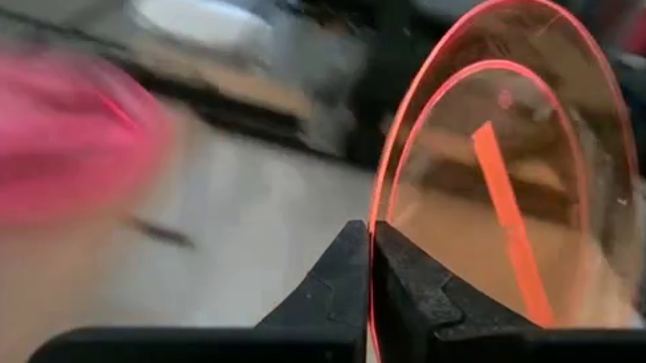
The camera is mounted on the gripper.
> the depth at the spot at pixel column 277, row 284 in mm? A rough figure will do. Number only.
383
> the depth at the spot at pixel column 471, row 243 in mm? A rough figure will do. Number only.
148
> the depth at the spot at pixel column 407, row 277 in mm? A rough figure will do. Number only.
74
